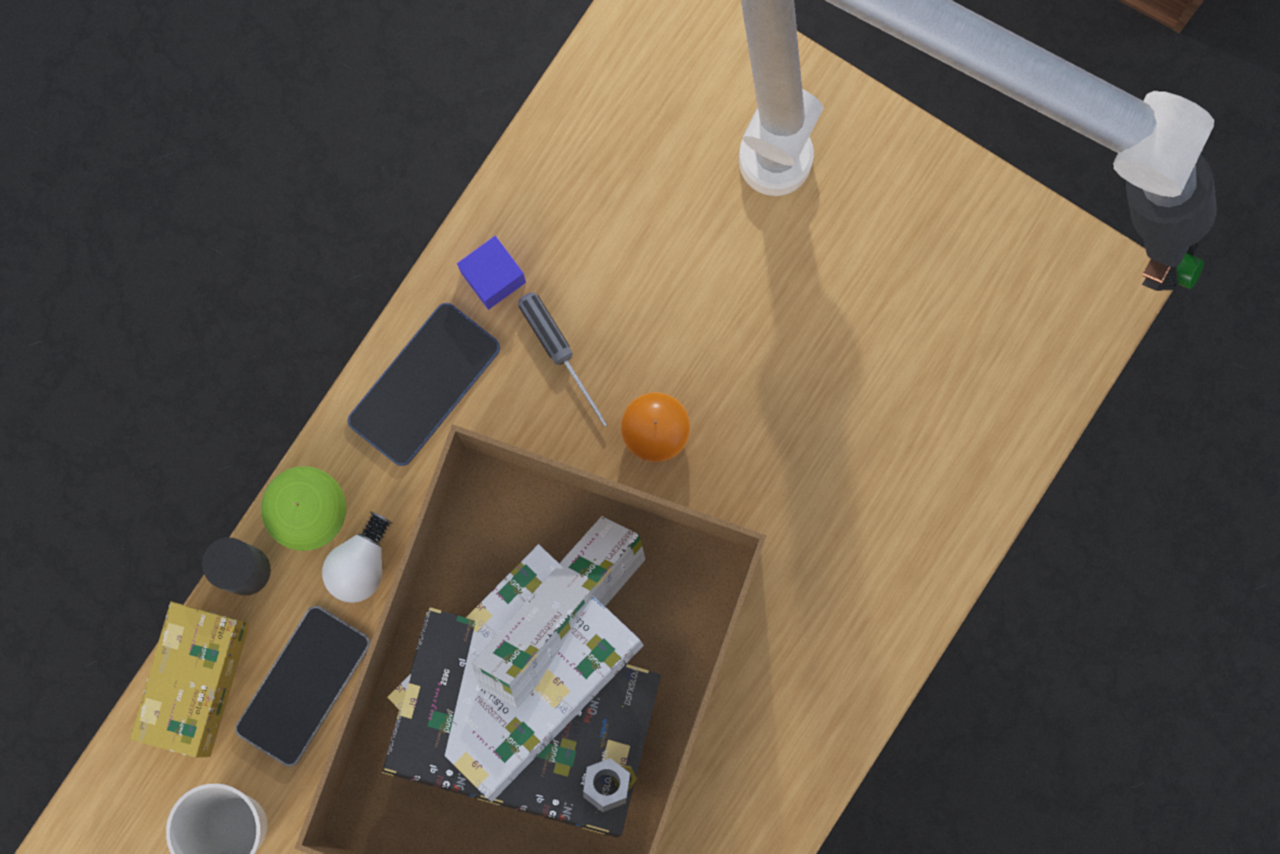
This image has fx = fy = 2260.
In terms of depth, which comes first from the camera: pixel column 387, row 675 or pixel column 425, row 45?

pixel column 387, row 675

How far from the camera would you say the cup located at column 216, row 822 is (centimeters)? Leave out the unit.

211

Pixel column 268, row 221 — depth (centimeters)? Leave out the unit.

284

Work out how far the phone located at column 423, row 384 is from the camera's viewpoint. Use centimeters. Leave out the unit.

216

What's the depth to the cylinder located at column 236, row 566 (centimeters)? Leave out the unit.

205

